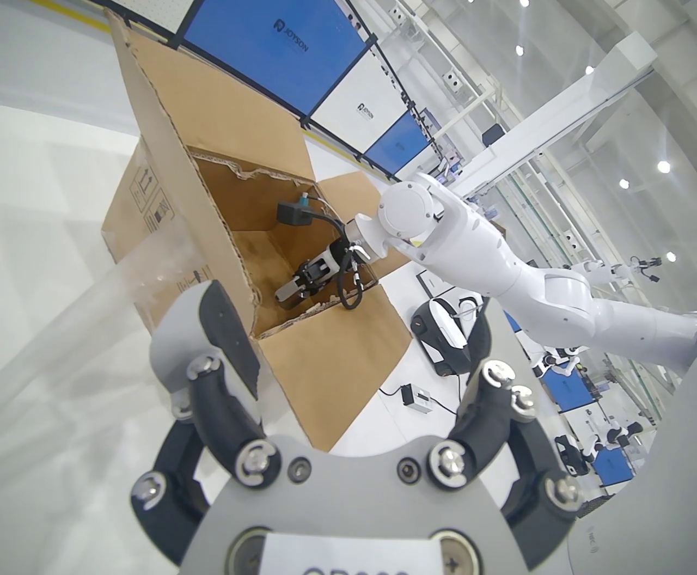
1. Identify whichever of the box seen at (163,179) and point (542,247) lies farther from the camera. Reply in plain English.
Between the box seen at (163,179) and point (542,247), the one lying at greater depth is point (542,247).
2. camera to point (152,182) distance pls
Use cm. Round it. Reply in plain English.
In this image, the depth of point (152,182) is roughly 24 centimetres.
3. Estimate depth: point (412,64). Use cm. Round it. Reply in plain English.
Point (412,64) sits 518 centimetres from the camera.
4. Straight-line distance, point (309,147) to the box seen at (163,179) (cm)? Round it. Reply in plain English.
The direct distance between point (309,147) and the box seen at (163,179) works out to 299 centimetres.
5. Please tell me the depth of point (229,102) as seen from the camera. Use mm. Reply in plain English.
The distance from the camera to point (229,102) is 340 millimetres.
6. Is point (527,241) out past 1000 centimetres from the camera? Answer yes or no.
No.
